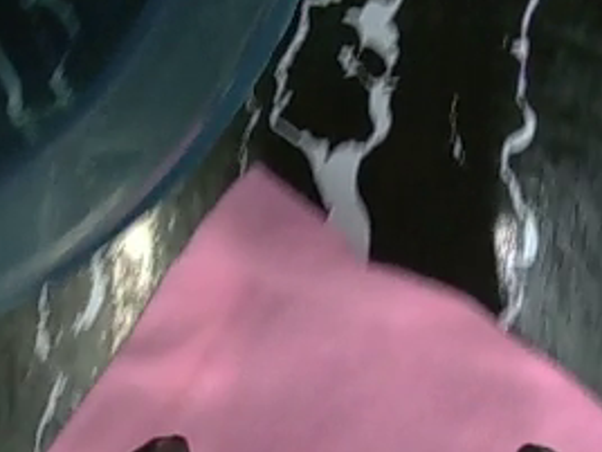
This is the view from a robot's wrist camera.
depth reading for the spot at 257,318 - 185 mm.
depth reading for the spot at 347,28 - 179 mm.
depth reading for the spot at 520,37 - 177 mm.
